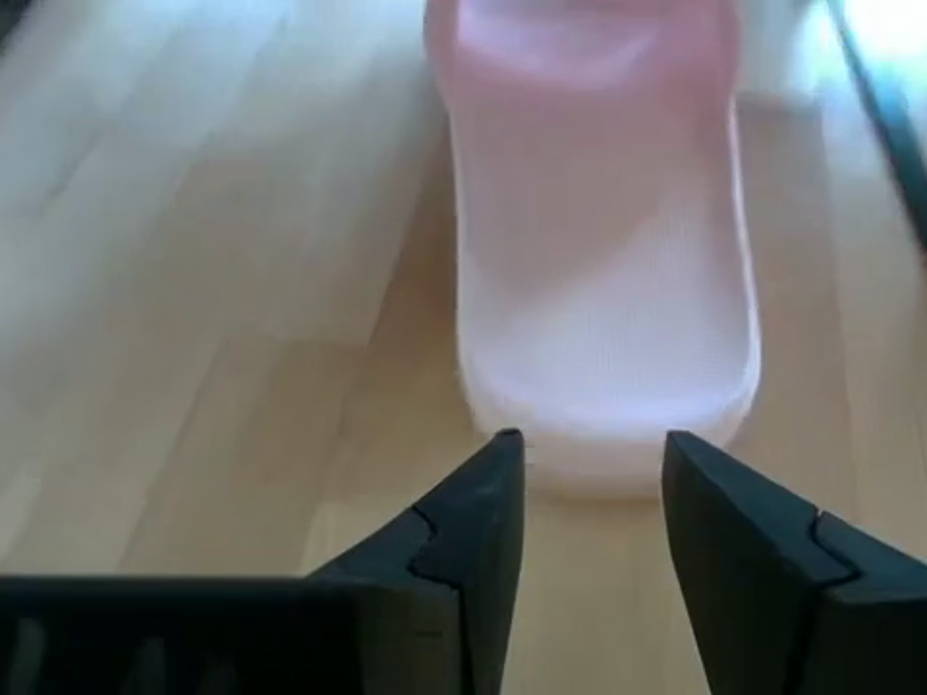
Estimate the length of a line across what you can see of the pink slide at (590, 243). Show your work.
Actual span: about 9.0 cm
Opposite edges: (458, 253), (745, 232)
Apparent span = sqrt((745 - 458)^2 + (253 - 232)^2) = 288 px
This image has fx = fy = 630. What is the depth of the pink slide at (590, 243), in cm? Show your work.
Depth = focal length * actual span / apparent span = 630 * 9.0 / 288 = 19.7 cm
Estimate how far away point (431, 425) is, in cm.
17.8
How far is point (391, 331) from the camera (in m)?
0.195
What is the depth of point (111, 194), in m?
0.235
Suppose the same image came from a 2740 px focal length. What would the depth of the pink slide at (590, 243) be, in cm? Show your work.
Depth = focal length * actual span / apparent span = 2740 * 9.0 / 288 = 85.6 cm
